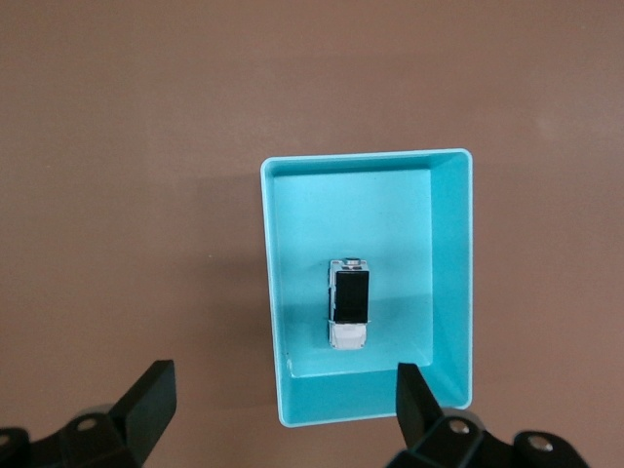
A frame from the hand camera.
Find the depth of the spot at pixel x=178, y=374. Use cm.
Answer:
53.4 cm.
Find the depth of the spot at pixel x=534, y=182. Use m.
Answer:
0.544 m.
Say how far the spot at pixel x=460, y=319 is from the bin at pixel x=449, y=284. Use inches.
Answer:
1.9 in.
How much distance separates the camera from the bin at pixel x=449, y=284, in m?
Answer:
0.496 m.
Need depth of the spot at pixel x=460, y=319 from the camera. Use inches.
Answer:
18.6 in.
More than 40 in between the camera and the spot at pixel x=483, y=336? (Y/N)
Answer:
N.
